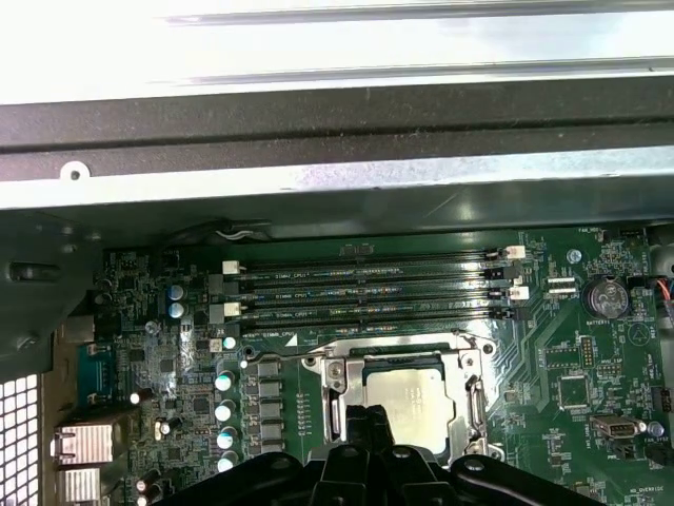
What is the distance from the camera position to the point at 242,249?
222 mm

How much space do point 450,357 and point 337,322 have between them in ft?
0.20

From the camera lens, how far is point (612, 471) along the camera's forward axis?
21.9cm

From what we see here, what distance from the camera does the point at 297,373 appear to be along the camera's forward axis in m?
0.22

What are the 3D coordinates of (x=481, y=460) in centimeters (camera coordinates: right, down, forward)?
(3.7, 5.1, 10.6)

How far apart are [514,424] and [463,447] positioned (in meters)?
0.03

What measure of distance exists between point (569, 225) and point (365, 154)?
187 millimetres

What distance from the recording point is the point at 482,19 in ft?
0.84

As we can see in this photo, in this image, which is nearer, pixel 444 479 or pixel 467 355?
pixel 444 479

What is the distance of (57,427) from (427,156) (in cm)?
20.3

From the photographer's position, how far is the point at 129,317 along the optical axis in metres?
0.22

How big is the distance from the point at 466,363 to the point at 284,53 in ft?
0.68

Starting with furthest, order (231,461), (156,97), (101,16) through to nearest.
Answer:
(101,16) → (231,461) → (156,97)

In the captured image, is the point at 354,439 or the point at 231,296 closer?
the point at 354,439

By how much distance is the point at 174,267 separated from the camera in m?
0.22

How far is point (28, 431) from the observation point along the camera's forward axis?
17.3cm

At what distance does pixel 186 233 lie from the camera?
0.19m

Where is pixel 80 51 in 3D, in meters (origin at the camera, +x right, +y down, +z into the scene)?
(-0.155, -0.126, 0.251)

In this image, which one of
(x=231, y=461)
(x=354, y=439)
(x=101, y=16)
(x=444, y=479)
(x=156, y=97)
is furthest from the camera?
(x=101, y=16)

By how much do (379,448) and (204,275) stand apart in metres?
0.14

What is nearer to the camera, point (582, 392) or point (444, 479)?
point (444, 479)

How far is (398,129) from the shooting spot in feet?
0.25

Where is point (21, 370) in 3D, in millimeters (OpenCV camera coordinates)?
(-130, 46, 170)
